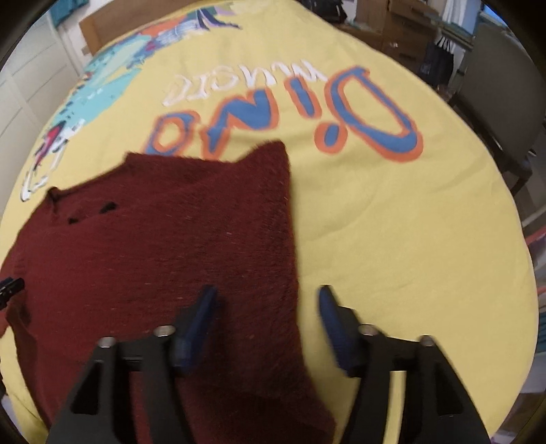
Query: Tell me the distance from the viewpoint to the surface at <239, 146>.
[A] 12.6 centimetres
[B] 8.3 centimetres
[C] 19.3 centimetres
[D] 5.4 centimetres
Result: C
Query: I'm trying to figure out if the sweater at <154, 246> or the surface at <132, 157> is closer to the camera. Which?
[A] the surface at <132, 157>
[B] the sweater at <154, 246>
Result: B
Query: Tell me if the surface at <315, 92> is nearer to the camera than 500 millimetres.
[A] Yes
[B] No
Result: A
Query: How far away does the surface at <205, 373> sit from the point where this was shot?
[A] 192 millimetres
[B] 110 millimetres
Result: B
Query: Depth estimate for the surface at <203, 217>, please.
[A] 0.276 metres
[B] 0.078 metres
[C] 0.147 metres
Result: C
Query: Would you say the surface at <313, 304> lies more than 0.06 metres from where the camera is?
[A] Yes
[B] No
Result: A
